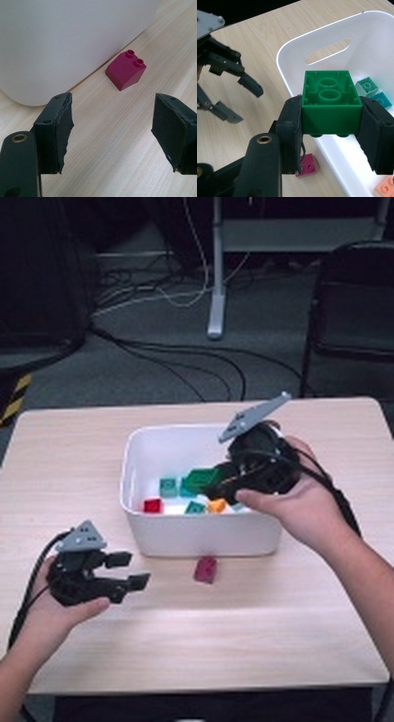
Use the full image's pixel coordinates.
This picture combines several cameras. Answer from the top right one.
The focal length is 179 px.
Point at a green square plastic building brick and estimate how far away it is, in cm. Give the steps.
Position in the image: (329, 101)
Edge pixels: (301, 103), (361, 103)
Apparent span = 361 - 301 = 60 px
Physical span: about 3.0 cm
Depth = focal length * physical span / apparent span = 179 * 3.0 / 60 = 8.9 cm
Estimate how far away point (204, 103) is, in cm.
21.7
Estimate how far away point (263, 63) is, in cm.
40.3
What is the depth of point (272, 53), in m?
0.418
